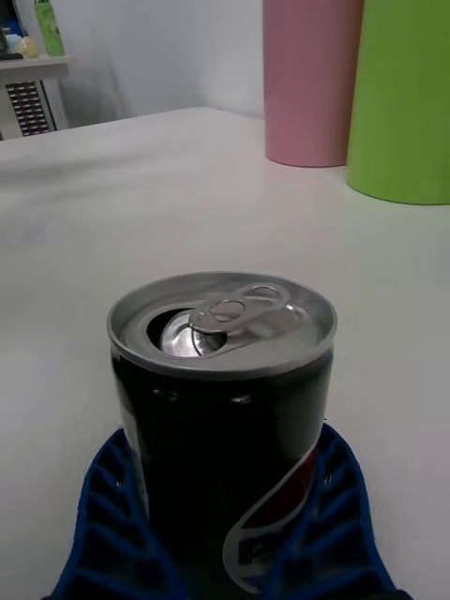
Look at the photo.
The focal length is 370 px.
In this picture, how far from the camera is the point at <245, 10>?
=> ~70.1 centimetres
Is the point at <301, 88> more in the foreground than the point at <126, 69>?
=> yes
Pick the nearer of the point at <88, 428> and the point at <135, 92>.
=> the point at <88, 428>
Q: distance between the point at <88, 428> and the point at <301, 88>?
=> ~45.6 centimetres
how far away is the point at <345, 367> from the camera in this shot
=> ~20.9 centimetres
